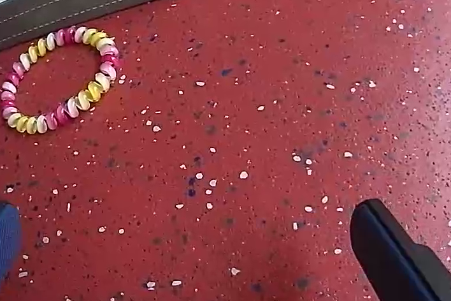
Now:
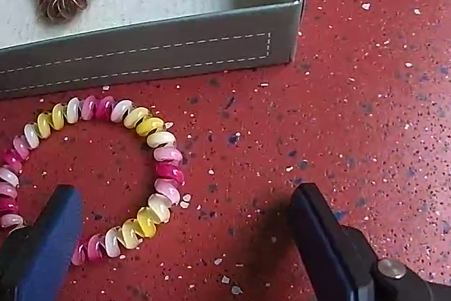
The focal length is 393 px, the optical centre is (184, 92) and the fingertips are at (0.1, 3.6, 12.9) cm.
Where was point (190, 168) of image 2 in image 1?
[125, 59]
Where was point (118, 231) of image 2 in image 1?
[75, 99]
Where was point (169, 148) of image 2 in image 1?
[109, 46]
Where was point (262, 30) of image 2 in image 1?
out of view
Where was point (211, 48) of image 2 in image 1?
out of view
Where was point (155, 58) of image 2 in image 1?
out of view
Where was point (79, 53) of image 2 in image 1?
out of view
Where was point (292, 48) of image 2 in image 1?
out of view
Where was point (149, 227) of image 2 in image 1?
[96, 94]
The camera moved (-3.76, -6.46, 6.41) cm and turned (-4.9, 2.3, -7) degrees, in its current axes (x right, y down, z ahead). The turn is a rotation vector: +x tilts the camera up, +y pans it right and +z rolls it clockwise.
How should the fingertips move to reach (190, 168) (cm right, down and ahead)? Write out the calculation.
Match in image 1: (125, 59)
Lens distortion: small
Without the rotation = (125, 59) rotated by (4.9, -2.3, 7) degrees = (115, 16)
Parallax in y = 16 − 168 = -152 px
Pixels from centre = 16 − 92 = -76 px
Depth = (focal length × move down − pixels from centre × move ahead) / parallax = (393 × (-6.46) − (-76) × 6.41) / (-152) = (-2538.78 − (-487.16)) / (-152) = -2051.62 / (-152) = 13.5 cm
Right of the camera = (x − centre x) × depth / focal length = (190 − 184) × 13.5 / 393 = 0.2 cm
Down from the camera = (y − centre y) × depth / focal length = (168 − 92) × 13.5 / 393 = 2.6 cm
From the fingertips = (right, down, depth) − fingertips = (0.2, 2.6, 13.5) − (0.1, 3.6, 12.9) = (0.1, -1.0, 0.6) cm
Between the fingers? maybe
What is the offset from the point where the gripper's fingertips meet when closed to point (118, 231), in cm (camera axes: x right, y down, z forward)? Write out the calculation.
Match in image 1: (75, 99)
Lens distortion: small
Without the rotation = (75, 99) rotated by (4.9, -2.3, 7) degrees = (59, 51)
Parallax in y = 51 − 231 = -180 px
Pixels from centre = 51 − 92 = -41 px
Depth = (focal length × move down − pixels from centre × move ahead) / parallax = (393 × (-6.46) − (-41) × 6.41) / (-180) = (-2538.78 − (-262.81)) / (-180) = -2275.97 / (-180) = 12.6 cm
Right of the camera ≈ -2.2 cm
Down from the camera ≈ 4.8 cm
From the fingertips = (right, down, depth) − fingertips = (-2.2, 4.8, 12.6) − (0.1, 3.6, 12.9) = (-2.3, 1.2, -0.3) cm
Between the fingers? maybe
